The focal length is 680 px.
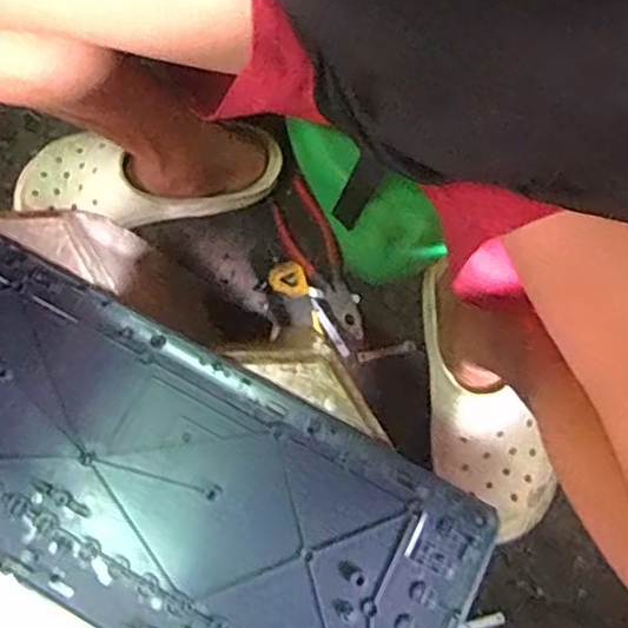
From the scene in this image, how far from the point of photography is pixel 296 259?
67.0 cm

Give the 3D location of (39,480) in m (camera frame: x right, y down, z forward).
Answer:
(-0.157, 0.093, 0.397)

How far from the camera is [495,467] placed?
60.8 centimetres

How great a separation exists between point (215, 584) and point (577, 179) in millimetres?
291

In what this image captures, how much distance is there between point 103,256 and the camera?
44.1 centimetres

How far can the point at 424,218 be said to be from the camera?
52.9 cm

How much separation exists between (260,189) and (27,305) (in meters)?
0.298

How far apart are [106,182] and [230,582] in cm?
38.8

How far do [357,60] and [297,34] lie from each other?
0.047m

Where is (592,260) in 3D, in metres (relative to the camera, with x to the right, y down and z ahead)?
(0.145, -0.029, 0.362)

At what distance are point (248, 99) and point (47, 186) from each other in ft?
0.855

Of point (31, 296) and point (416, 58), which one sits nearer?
point (416, 58)

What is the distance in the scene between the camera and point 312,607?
391 millimetres

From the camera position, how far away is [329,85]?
1.393ft

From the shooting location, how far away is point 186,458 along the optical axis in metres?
0.406

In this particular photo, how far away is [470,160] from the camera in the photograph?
1.271ft

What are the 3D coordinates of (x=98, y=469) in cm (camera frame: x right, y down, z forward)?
(-12.4, 8.8, 40.1)

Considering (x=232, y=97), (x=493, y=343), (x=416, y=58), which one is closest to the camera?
(x=416, y=58)

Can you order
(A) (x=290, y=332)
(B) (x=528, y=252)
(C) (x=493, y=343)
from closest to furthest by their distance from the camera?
(B) (x=528, y=252) → (C) (x=493, y=343) → (A) (x=290, y=332)

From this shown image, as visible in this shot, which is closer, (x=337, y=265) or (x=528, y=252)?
(x=528, y=252)

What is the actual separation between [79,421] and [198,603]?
0.398ft

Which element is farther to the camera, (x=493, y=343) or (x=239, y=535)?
(x=493, y=343)

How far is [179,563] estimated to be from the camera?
0.393 meters
